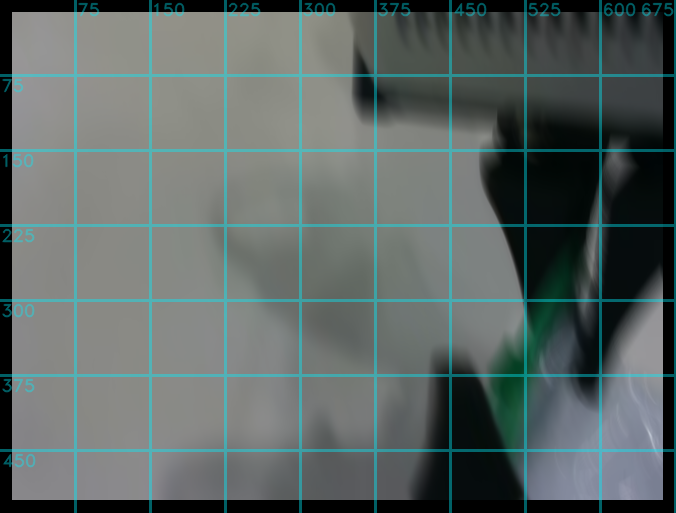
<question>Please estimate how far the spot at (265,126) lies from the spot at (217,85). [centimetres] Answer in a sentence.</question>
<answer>A string stretched from the spot at (265,126) to the spot at (217,85) would measure 3.1 centimeters.</answer>
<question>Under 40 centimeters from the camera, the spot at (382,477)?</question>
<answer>Yes.</answer>
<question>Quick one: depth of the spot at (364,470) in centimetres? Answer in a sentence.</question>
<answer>In camera coordinates, the spot at (364,470) has a depth of 24.5 centimeters.</answer>
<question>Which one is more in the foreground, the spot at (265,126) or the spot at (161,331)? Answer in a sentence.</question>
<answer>Looking at the spot at (265,126) and the spot at (161,331), the camera sits closer to the spot at (161,331).</answer>
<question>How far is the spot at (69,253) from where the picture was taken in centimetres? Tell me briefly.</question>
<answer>The spot at (69,253) sits 26.2 centimeters from the camera.</answer>
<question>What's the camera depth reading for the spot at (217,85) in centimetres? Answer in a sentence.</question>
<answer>Along the camera's viewing axis, the spot at (217,85) is 29.7 centimeters out.</answer>
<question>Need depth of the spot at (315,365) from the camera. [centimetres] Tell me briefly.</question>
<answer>The depth of the spot at (315,365) is 25.4 centimeters.</answer>
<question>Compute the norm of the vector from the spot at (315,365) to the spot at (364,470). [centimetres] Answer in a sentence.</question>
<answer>The straight-line distance between the spot at (315,365) and the spot at (364,470) is 4.5 centimeters.</answer>
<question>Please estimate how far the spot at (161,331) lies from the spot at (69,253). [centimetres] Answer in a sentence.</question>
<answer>The actual distance between the spot at (161,331) and the spot at (69,253) is close to 5.2 centimeters.</answer>
